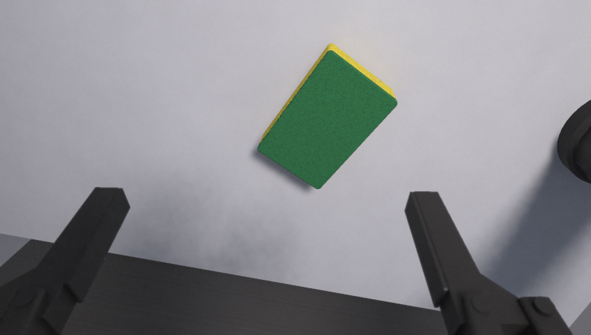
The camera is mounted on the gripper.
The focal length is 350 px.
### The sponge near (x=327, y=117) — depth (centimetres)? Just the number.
31.3

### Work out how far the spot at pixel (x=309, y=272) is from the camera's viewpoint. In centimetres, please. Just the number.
46.0

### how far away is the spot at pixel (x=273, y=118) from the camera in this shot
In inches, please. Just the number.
14.0

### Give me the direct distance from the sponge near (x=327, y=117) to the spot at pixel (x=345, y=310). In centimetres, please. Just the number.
57.8

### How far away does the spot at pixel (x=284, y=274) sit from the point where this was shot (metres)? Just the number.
0.467

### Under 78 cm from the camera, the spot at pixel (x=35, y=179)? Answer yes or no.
Yes

